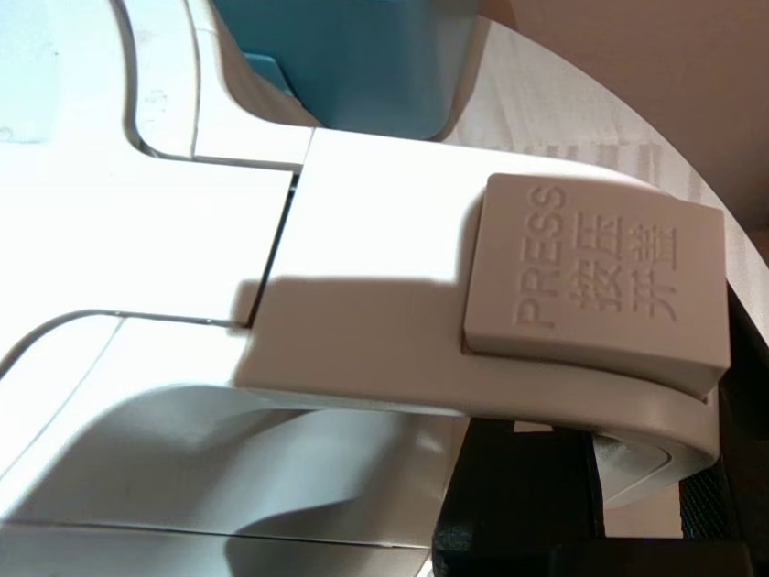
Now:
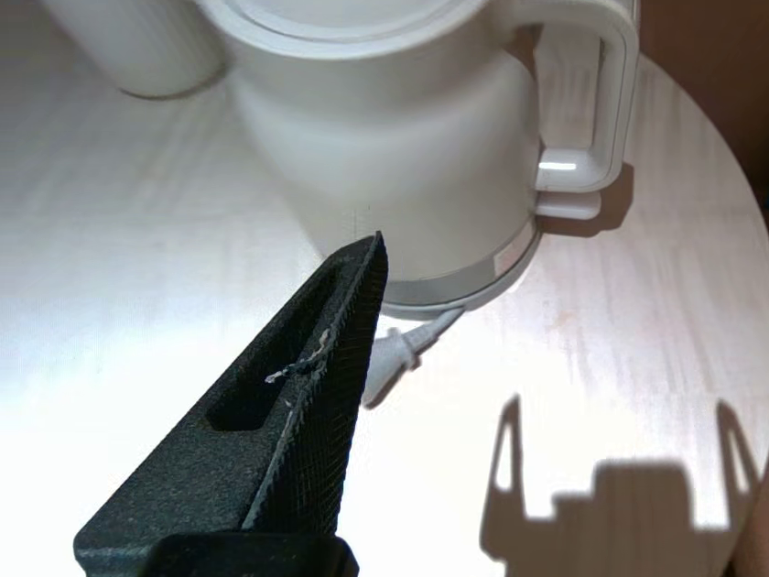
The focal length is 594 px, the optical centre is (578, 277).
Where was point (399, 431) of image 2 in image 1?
out of view
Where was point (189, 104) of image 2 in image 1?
out of view
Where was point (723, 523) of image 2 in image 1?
out of view
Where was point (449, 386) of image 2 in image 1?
out of view
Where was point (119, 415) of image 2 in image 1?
out of view
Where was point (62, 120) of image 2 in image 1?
out of view
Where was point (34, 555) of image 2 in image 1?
out of view
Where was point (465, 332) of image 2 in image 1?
out of view
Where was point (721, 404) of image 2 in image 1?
out of view
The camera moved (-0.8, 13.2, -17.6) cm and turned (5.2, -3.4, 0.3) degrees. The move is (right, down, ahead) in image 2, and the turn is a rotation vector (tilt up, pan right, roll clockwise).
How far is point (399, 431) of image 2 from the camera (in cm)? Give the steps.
Same point in image 1: out of view, so can't triangulate
Depth ≈ 30.9 cm
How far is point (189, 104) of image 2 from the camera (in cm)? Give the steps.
Same point in image 1: out of view, so can't triangulate
Depth ≈ 40.4 cm
